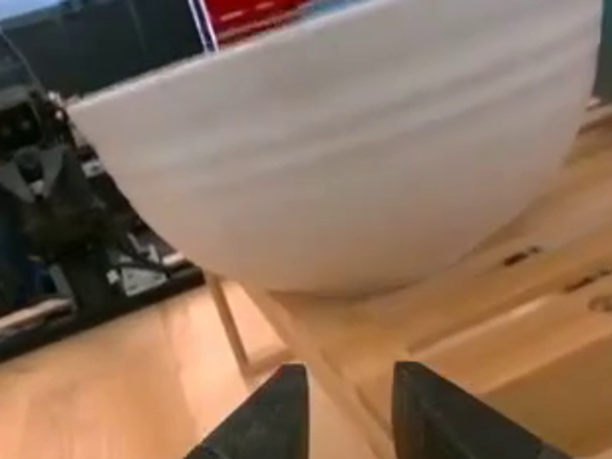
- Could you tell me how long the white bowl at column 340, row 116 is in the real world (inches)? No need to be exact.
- around 4 in
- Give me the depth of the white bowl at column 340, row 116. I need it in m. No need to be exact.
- around 0.12 m
